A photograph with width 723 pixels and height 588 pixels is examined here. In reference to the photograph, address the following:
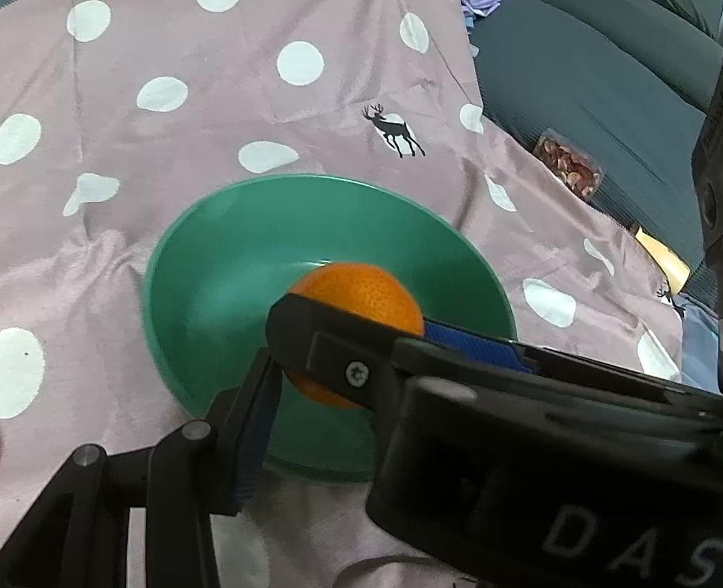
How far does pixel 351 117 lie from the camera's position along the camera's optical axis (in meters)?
0.484

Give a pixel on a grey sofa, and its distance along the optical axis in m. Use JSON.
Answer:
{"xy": [600, 42], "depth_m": 0.547}

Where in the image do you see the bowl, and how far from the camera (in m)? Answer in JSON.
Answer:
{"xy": [225, 241], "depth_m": 0.244}

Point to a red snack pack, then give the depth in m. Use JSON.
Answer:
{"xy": [569, 163], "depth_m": 0.518}

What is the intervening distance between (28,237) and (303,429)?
28.3 centimetres

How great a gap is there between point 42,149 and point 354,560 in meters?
0.476

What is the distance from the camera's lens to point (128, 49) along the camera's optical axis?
0.357 m

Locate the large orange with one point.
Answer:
(361, 303)

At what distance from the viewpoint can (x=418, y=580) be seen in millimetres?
162

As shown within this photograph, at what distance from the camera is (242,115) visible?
429 mm

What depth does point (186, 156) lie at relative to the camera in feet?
1.173

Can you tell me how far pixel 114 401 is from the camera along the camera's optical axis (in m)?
0.183

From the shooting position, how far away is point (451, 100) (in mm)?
557

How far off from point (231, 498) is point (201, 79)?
506 millimetres

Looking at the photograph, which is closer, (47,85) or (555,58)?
(47,85)

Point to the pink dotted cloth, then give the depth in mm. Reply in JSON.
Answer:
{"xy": [133, 42], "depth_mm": 359}

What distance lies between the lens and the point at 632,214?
0.512 meters

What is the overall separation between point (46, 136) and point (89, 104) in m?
0.069

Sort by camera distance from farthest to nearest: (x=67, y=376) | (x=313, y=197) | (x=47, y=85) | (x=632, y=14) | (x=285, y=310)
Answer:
(x=632, y=14), (x=47, y=85), (x=313, y=197), (x=67, y=376), (x=285, y=310)

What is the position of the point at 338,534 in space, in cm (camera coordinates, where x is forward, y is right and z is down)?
(17.9, -1.1, 13.2)

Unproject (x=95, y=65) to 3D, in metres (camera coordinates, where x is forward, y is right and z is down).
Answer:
(0.334, -0.341, -0.284)

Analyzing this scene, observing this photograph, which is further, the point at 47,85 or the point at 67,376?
the point at 47,85
